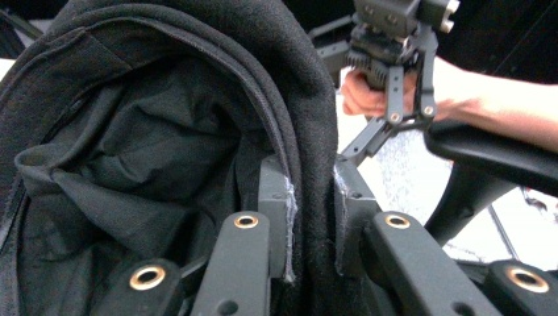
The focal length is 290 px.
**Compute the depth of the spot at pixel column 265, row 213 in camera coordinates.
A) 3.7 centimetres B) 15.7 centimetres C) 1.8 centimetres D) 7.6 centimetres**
D) 7.6 centimetres

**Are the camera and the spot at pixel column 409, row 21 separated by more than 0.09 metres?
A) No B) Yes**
B) Yes

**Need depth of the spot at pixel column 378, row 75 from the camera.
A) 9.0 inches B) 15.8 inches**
A) 9.0 inches

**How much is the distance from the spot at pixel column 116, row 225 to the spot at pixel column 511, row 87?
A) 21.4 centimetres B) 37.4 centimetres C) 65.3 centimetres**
B) 37.4 centimetres

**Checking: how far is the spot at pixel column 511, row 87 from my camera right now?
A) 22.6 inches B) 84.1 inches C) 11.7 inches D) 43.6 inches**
C) 11.7 inches

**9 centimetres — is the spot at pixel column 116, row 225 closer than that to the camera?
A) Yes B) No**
B) No

